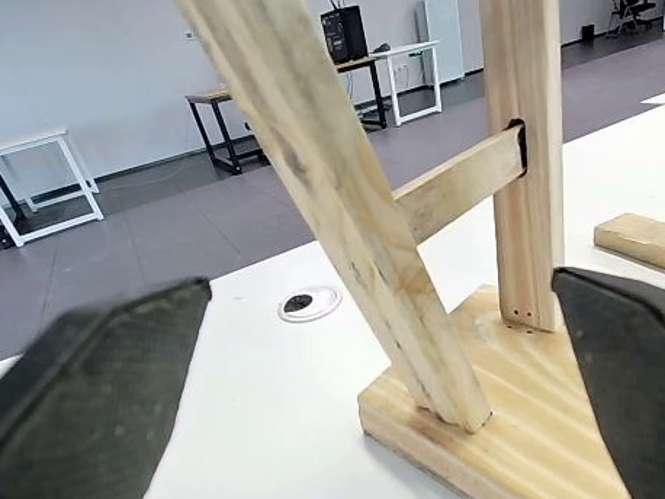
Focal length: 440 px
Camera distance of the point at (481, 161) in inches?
It's about 7.9 inches away.

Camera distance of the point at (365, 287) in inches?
It's about 6.8 inches away.

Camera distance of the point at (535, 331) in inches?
It's about 10.1 inches away.

